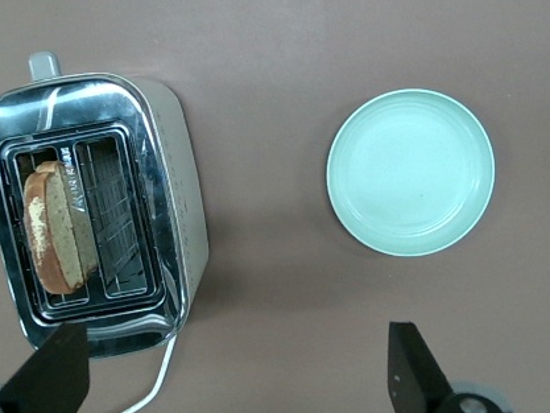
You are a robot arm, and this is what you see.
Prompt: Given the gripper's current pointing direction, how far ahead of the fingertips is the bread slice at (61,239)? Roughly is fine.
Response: Approximately 24 cm.

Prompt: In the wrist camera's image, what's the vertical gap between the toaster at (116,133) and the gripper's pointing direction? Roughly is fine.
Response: Up: 4 cm.

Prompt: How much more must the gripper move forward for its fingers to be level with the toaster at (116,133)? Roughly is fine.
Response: Approximately 27 cm.

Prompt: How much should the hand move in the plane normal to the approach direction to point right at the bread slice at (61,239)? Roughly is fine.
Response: Left: 16 cm, down: 4 cm.

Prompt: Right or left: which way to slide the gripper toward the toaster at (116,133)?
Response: Left.

